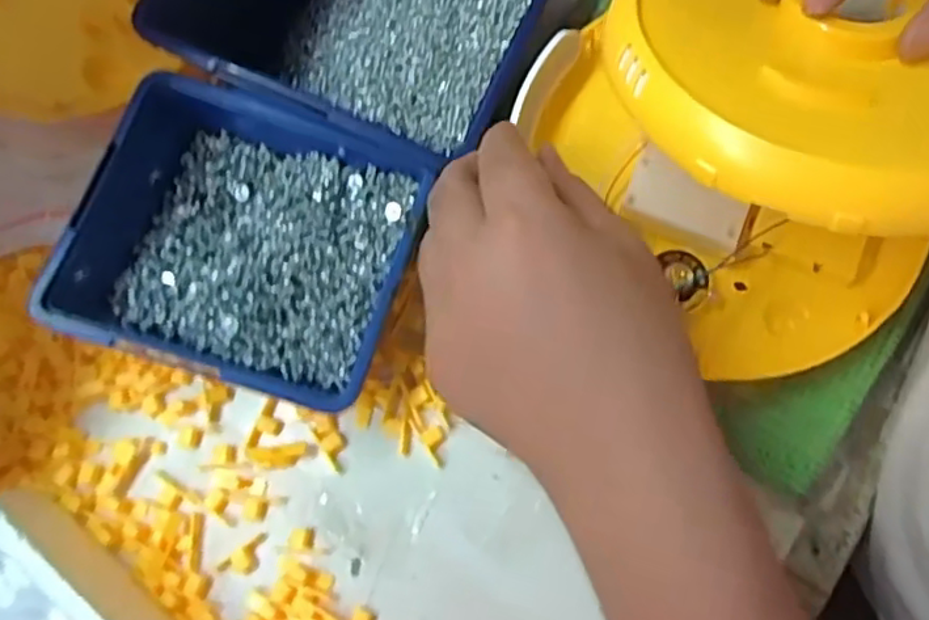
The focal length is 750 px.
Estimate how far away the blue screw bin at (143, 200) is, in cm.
34.8
